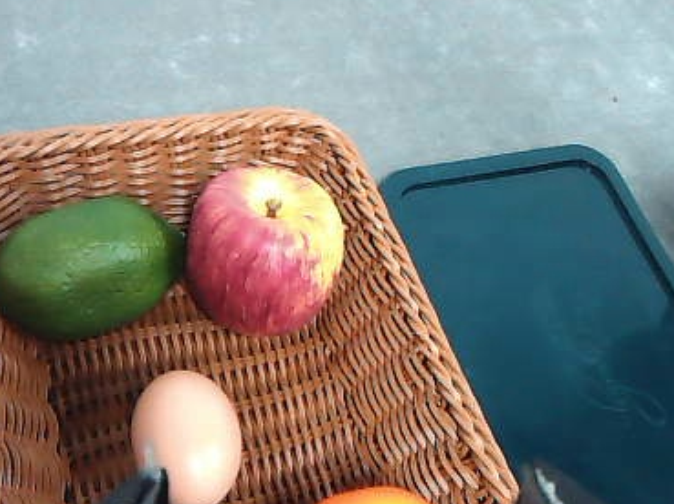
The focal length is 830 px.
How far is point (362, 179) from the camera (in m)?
0.40
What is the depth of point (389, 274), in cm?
38.0
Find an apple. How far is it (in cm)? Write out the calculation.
Position in the image: (265, 241)
Edges: (264, 167), (264, 335)
Size in pixels = 335 - 167 = 168 px
Actual size ≈ 7.6 cm
Depth = focal length * actual size / size in pixels = 830 * 7.6 / 168 = 37.5 cm
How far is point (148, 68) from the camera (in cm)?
49.2
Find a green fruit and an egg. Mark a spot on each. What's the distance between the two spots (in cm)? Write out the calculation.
Green fruit: pixel (83, 265), depth ≈ 34.2 cm
Egg: pixel (185, 424), depth ≈ 33.0 cm
Gap across the image ≈ 7.8 cm
Depth gap = 34.2 - 33.0 = 1.2 cm
Total distance = sqrt(gap across the image^2 + depth gap^2) = sqrt(7.8^2 + 1.2^2) = 7.9 cm
